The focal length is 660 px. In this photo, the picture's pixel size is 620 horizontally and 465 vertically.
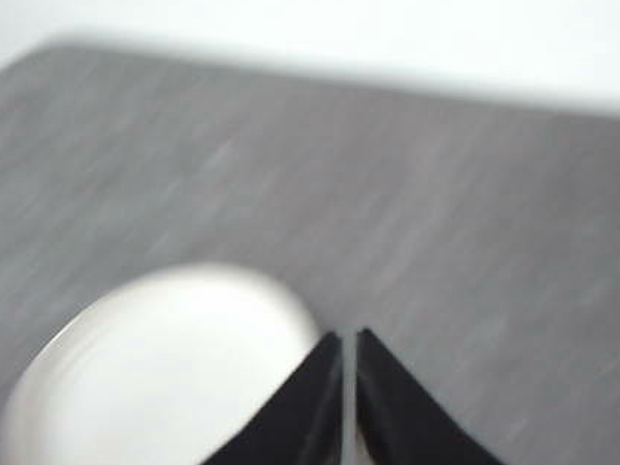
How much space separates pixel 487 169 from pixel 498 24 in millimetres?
174

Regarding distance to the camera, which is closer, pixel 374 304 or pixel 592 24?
pixel 374 304

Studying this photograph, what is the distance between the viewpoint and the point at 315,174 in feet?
2.268

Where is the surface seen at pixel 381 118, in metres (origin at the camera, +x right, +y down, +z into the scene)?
(0.082, -0.131, 0.757)

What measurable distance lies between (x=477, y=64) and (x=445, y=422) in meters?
0.721

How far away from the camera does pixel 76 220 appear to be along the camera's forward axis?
2.214ft

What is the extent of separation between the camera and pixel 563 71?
713mm

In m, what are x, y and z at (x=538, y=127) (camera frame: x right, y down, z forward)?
(0.247, -0.114, 0.705)

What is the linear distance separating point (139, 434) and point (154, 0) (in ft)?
2.058

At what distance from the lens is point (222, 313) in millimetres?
535

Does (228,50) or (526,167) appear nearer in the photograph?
(526,167)

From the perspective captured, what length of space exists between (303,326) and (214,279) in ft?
0.297

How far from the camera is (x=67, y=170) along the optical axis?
0.746 m

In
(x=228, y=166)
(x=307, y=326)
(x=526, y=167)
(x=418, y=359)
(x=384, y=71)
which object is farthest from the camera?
(x=384, y=71)

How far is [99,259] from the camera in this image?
628 millimetres

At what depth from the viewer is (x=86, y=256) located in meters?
0.633

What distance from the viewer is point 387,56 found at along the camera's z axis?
79.7 cm

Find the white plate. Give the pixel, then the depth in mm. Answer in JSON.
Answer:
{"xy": [149, 394], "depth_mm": 493}
